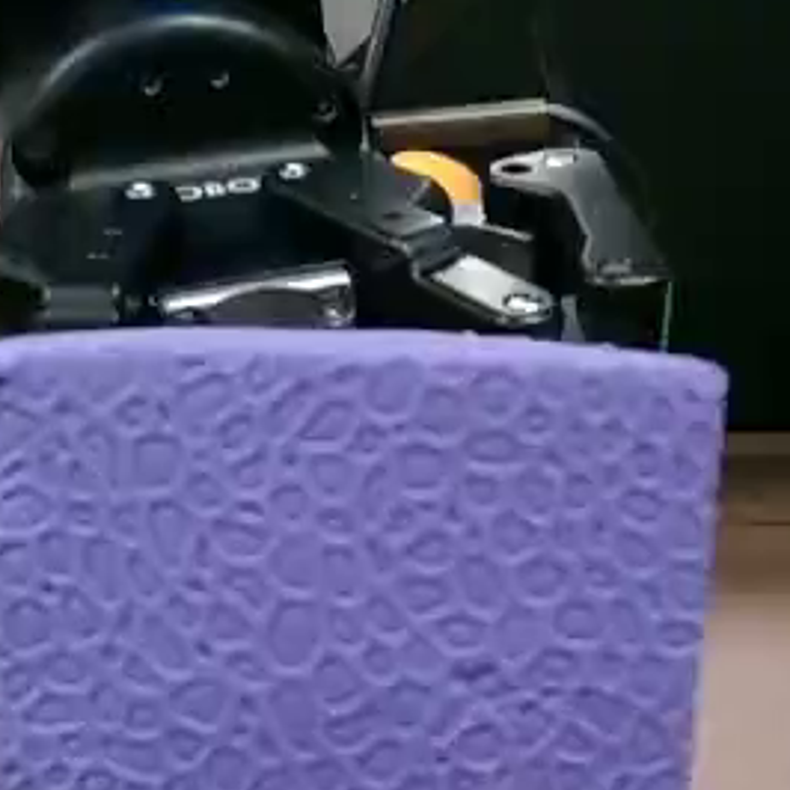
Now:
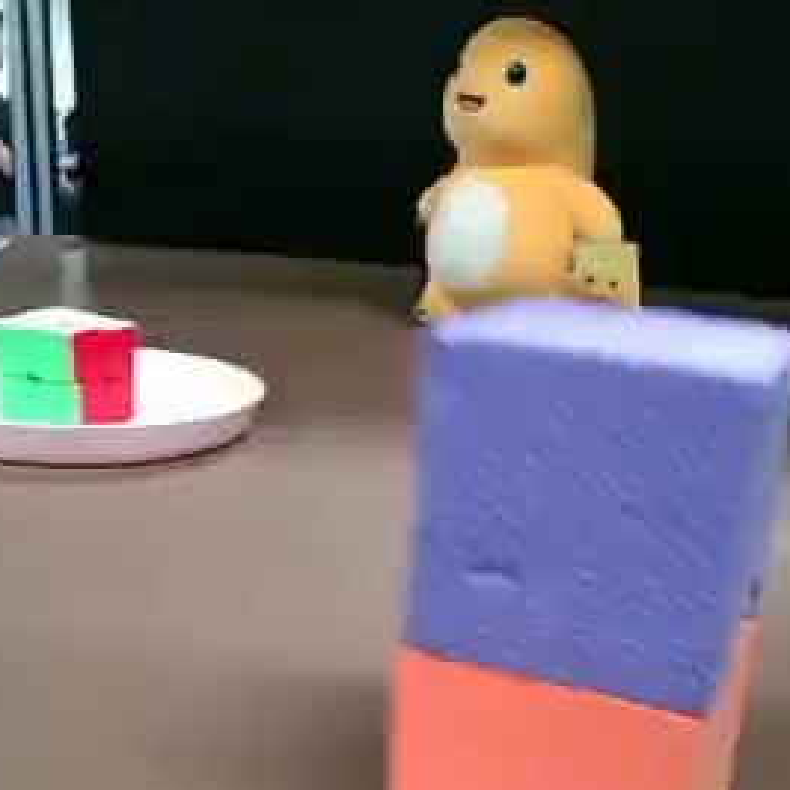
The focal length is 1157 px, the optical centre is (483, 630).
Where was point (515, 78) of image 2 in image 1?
hidden
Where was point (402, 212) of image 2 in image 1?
hidden
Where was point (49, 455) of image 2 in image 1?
out of view
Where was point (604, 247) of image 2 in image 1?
hidden
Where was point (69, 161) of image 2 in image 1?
out of view
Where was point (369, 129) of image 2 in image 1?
hidden
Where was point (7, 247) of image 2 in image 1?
out of view
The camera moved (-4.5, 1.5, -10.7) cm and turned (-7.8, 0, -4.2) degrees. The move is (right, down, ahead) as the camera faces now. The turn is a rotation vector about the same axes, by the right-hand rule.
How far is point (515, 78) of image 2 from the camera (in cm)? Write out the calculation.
Same point in image 1: hidden, so can't triangulate
Depth ~ 85.6 cm
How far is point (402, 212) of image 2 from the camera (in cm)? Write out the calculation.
Same point in image 1: hidden, so can't triangulate
Depth ~ 134.0 cm
